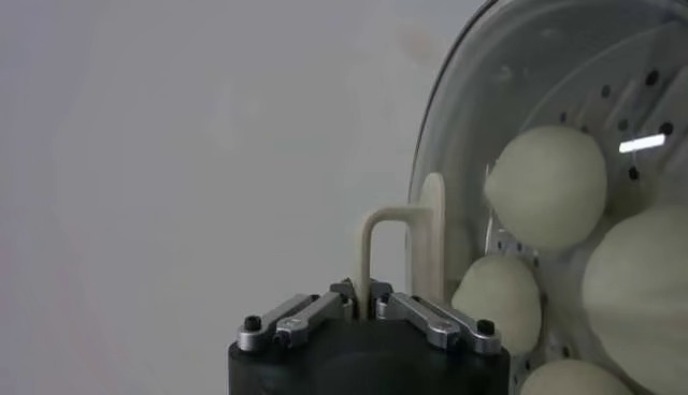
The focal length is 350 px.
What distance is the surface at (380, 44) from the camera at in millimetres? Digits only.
556
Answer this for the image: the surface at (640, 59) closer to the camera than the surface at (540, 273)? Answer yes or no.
Yes.
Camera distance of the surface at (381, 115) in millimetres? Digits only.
548
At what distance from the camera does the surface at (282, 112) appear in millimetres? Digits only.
537
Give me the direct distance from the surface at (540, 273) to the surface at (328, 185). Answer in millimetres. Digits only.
336
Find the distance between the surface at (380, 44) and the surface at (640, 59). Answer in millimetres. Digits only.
428
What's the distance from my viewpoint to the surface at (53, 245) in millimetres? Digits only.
481
